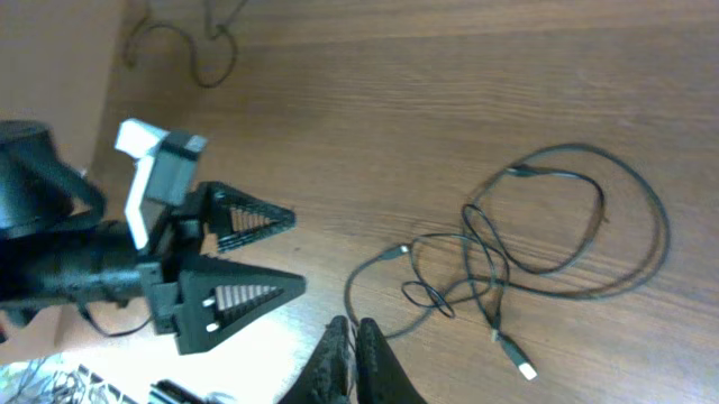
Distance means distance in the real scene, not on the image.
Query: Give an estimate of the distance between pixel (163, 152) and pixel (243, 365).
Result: 434 millimetres
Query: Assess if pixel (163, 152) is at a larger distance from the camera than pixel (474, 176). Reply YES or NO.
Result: NO
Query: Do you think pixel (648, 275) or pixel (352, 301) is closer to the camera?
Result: pixel (648, 275)
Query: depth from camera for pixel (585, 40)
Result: 387 millimetres
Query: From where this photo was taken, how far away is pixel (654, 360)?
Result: 334 millimetres
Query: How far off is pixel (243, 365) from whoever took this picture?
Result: 549 millimetres
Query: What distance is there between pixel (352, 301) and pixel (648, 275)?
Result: 320 millimetres
